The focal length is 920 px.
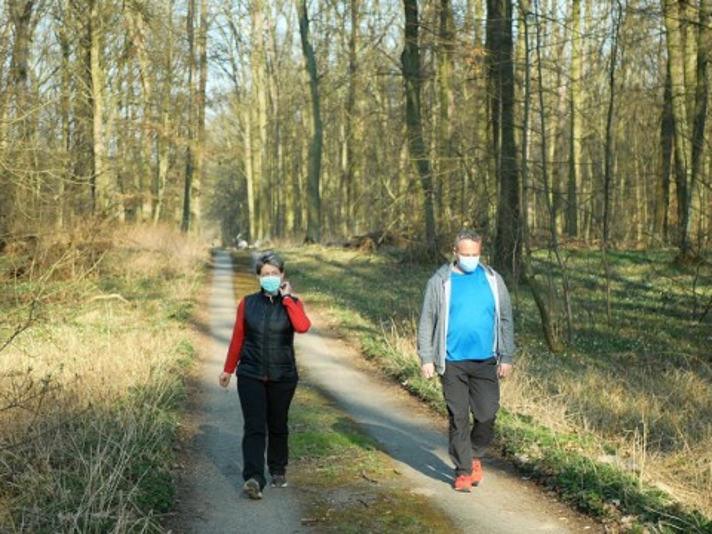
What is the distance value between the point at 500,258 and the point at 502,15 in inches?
197

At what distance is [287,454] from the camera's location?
7.55m

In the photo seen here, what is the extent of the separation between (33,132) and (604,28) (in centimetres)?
1034

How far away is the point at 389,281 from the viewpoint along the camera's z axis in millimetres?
25780

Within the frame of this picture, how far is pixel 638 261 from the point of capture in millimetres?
26626

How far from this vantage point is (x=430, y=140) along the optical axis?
26606mm

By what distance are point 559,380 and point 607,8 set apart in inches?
282

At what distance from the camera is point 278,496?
7.31m

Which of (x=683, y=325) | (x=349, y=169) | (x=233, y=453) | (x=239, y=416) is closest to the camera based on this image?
(x=233, y=453)

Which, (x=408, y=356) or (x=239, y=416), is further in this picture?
(x=408, y=356)

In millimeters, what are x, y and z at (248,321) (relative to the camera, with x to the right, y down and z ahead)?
(-854, 431, 7372)

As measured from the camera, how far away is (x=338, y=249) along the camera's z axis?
35618 mm

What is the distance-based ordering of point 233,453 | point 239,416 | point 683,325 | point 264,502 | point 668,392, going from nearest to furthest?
point 264,502 < point 233,453 < point 239,416 < point 668,392 < point 683,325

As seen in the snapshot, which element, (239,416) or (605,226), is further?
(605,226)

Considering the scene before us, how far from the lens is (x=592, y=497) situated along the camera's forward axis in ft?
22.8

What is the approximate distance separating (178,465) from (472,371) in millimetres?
2814

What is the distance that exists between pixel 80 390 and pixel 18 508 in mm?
3545

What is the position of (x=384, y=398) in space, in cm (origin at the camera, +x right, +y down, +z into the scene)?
(37, 168, 1176)

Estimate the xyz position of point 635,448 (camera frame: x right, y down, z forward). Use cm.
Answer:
(252, 164, 822)

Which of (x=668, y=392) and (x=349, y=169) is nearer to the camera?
(x=668, y=392)

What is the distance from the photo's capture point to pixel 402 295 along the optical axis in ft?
73.1

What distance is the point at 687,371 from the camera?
13.8 m

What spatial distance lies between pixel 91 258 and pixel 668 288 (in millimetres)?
14058
